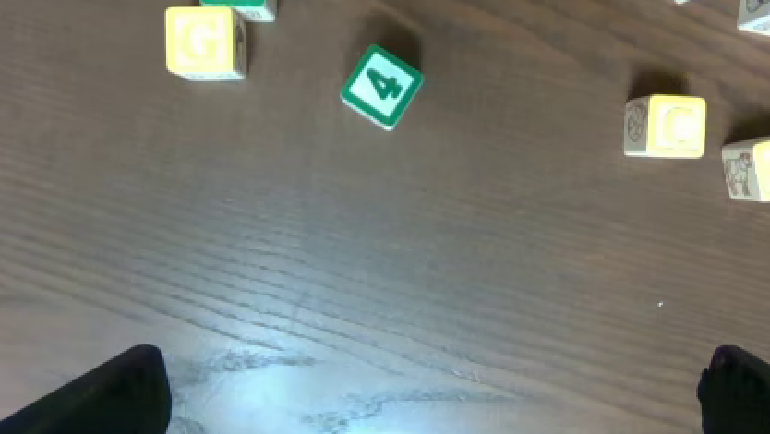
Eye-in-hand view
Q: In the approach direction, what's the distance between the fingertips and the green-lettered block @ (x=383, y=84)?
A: The green-lettered block @ (x=383, y=84): 0.200 m.
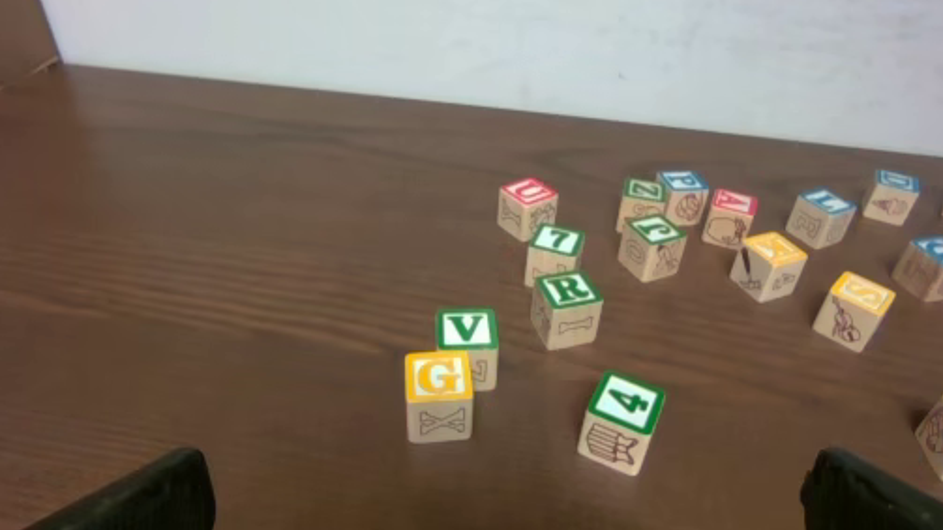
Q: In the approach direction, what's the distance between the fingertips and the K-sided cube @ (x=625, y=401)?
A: The K-sided cube @ (x=625, y=401): 0.149 m.
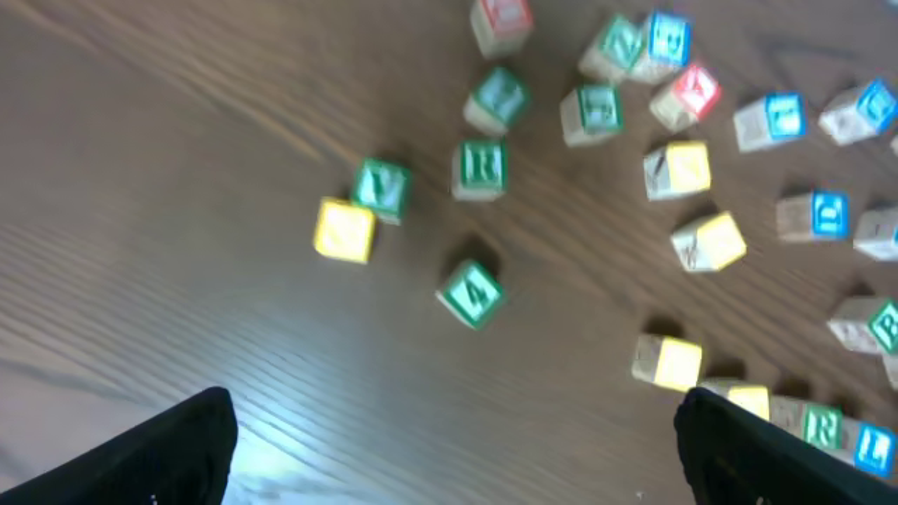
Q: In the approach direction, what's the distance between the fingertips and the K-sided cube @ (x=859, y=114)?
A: The K-sided cube @ (x=859, y=114): 0.281 m.
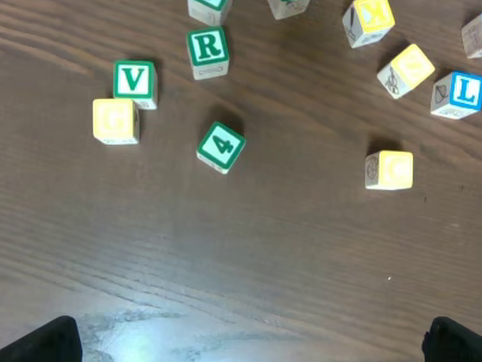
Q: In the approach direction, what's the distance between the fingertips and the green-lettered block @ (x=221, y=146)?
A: The green-lettered block @ (x=221, y=146): 0.225 m.
